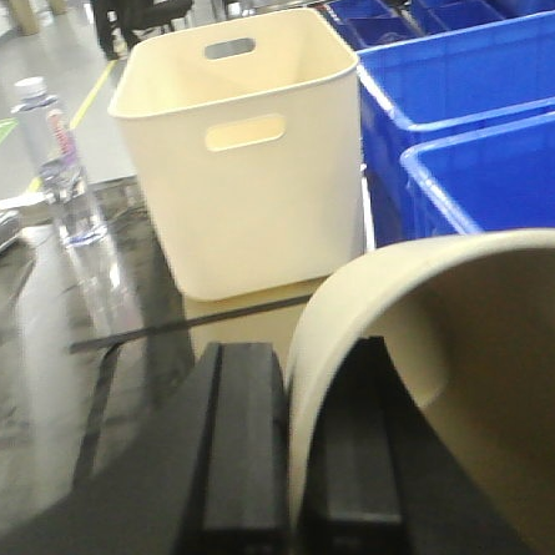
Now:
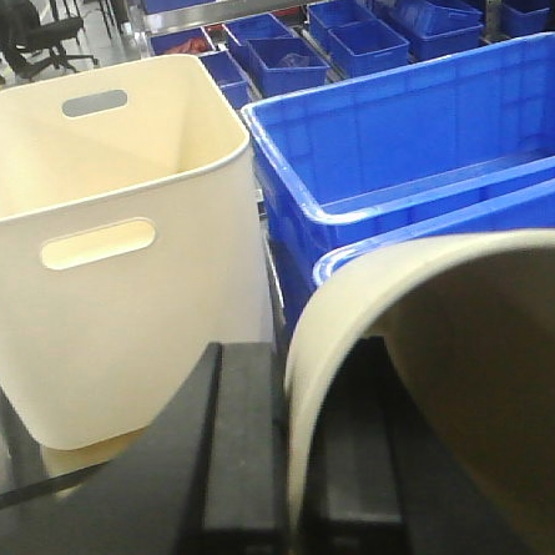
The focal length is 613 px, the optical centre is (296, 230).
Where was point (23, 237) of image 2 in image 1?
[194, 123]
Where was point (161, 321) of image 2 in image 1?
[282, 200]
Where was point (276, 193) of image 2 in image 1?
[373, 116]
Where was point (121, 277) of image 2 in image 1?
[257, 161]
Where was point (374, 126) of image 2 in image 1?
[462, 75]
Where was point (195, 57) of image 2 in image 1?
[313, 10]
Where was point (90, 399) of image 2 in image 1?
[225, 259]
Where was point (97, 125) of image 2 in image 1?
[230, 66]
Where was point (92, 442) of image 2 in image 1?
[224, 295]
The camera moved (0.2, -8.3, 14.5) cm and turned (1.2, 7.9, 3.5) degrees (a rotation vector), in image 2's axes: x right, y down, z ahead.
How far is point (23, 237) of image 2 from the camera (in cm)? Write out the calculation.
Same point in image 1: (194, 123)
Lens distortion: small
Without the rotation = (194, 123) rotated by (-1.2, -7.9, -3.5) degrees = (99, 142)
Disparity in y = 142 - 237 = -95 px
Pixels from centre = 142 - 230 = -88 px
Depth = (focal length * move down - pixels from centre * move ahead) / disparity = (613 * (-8.3) - (-88) * 14.5) / (-95) = (-5087.9 - (-1276)) / (-95) = -3811.9 / (-95) = 40.1 cm
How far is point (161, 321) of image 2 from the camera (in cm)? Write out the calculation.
Same point in image 1: (282, 200)
Lens distortion: small
Without the rotation = (282, 200) rotated by (-1.2, -7.9, -3.5) degrees = (195, 216)
Disparity in y = 216 - 321 = -105 px
Pixels from centre = 216 - 230 = -14 px
Depth = (focal length * move down - pixels from centre * move ahead) / disparity = (613 * (-8.3) - (-14) * 14.5) / (-105) = (-5087.9 - (-203)) / (-105) = -4884.9 / (-105) = 46.5 cm
